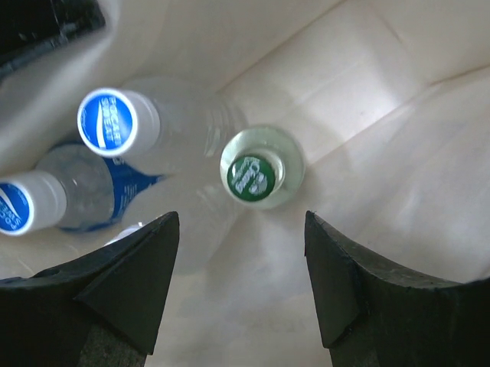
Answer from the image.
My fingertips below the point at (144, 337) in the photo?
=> No.
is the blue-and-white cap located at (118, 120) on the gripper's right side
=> No
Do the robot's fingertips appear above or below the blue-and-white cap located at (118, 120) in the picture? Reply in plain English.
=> The robot's fingertips appear below the blue-and-white cap located at (118, 120) in the picture.
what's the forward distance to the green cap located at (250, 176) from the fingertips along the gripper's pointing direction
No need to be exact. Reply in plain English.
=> 1 inch more.
